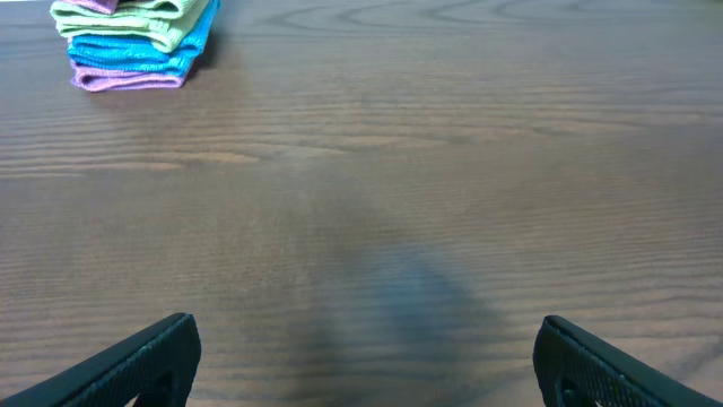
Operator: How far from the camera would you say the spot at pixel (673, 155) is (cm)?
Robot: ~30.6 centimetres
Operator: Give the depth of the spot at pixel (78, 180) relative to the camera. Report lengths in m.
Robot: ~0.282 metres
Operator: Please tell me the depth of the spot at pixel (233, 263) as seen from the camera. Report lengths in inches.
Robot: ~9.3 inches
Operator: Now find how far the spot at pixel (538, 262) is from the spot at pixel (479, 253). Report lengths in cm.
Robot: ~3.8 centimetres
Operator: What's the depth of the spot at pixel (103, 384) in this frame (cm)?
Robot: ~6.3 centimetres
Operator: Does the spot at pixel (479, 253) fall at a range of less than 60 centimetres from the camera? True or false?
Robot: true
